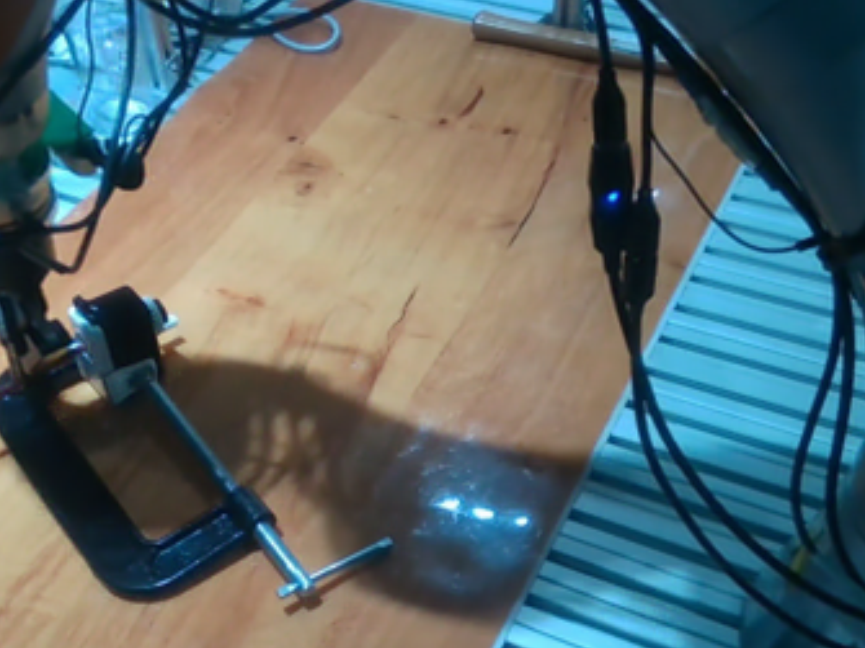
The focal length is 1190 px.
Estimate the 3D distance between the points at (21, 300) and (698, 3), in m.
0.548
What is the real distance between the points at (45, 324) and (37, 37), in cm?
22.8
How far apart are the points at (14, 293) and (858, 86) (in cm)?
59.8
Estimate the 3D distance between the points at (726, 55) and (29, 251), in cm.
52.0
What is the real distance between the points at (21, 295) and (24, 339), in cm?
6.0
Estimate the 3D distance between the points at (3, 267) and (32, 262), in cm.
2.1
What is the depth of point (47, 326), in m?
0.885
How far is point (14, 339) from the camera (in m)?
0.914
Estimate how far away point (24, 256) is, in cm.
84.8
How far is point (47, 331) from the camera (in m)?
0.884
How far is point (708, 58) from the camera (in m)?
0.541
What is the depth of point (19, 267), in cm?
85.1
